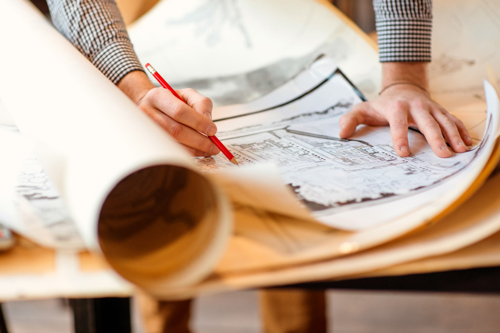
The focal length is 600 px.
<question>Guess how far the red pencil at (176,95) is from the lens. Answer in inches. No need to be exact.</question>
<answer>32 in.</answer>
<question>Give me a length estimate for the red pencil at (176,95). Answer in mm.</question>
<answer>175 mm.</answer>
